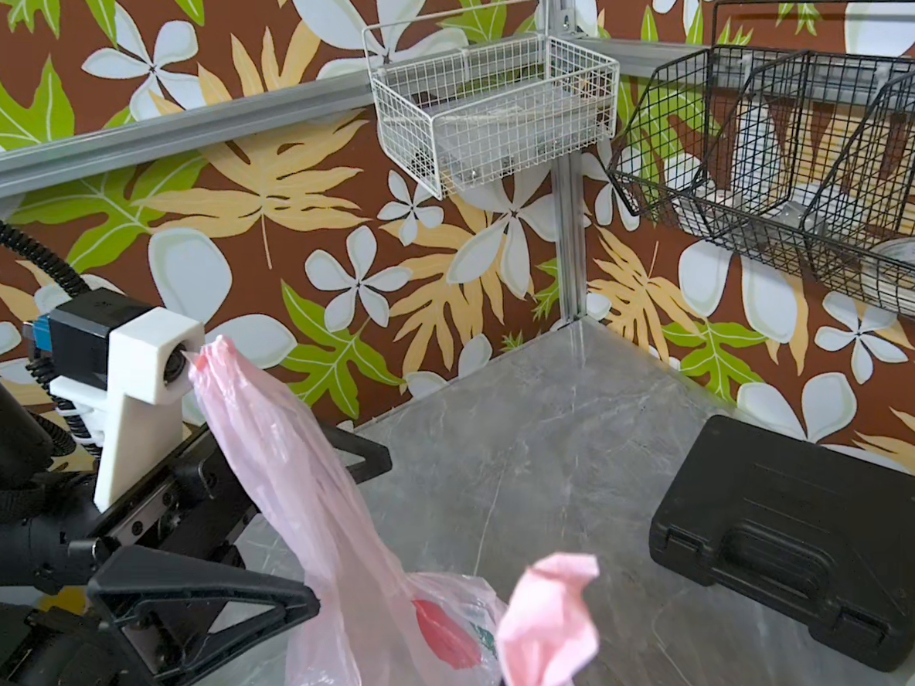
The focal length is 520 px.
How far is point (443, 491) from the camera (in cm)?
68.2
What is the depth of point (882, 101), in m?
0.429
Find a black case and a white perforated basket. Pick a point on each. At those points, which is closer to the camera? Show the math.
Black case: pixel (783, 518), depth ~ 51.2 cm
White perforated basket: pixel (499, 113), depth ~ 58.4 cm
Depths: 51.2 < 58.4
Closer to the camera: black case
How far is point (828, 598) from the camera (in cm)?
45.3
